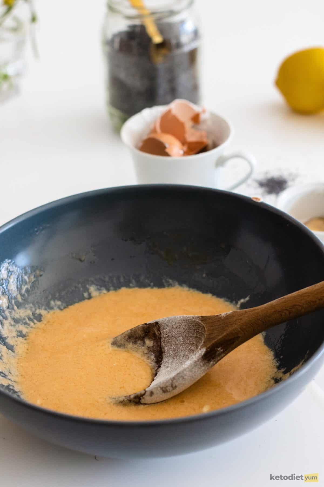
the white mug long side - 10 centimeters
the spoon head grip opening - 6 centimeters
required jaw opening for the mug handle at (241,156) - 3 centimeters
